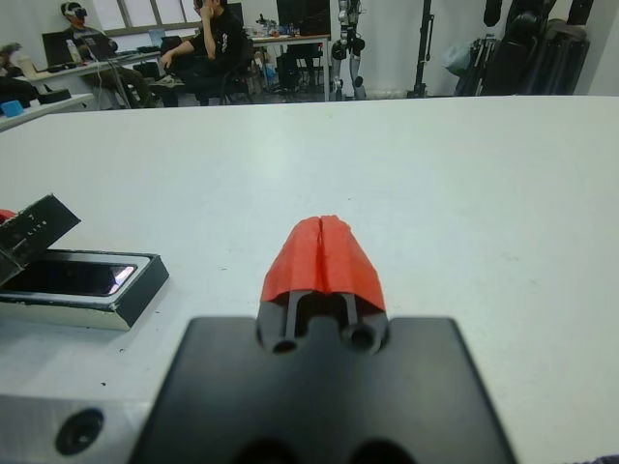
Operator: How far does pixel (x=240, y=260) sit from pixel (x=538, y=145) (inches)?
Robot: approx 15.5 in
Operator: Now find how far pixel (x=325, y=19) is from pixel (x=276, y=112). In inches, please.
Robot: The distance is about 100.7 in.
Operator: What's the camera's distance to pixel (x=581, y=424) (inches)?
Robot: Somewhere near 4.6 in.
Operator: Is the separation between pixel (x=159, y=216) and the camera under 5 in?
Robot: No.
